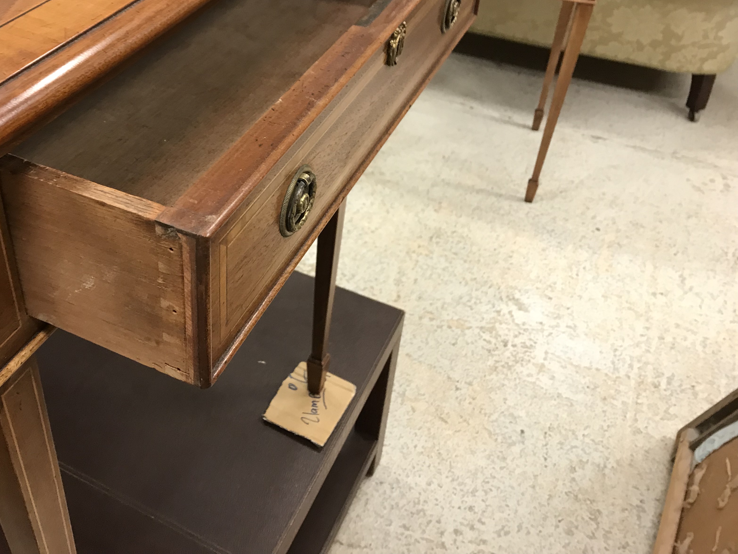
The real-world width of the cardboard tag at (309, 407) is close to 10.9 cm.
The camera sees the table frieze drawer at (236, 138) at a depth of 100.6 cm.
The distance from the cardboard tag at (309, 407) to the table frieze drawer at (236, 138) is 46.2 cm.
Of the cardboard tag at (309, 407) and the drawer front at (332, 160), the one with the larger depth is the cardboard tag.
